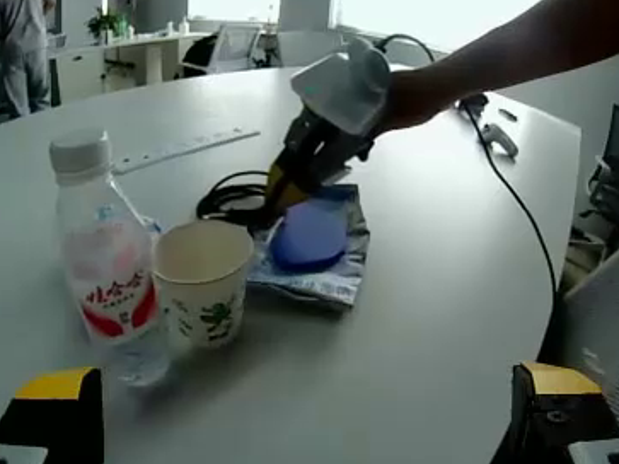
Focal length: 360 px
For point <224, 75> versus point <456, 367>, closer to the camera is point <456, 367>.
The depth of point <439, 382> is 25.3 centimeters.
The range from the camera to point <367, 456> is 20.2 centimeters.
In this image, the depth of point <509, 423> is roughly 21.9 centimeters.
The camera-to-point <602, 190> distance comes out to 147.4 centimeters.
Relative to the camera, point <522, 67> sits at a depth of 27.0 centimeters.
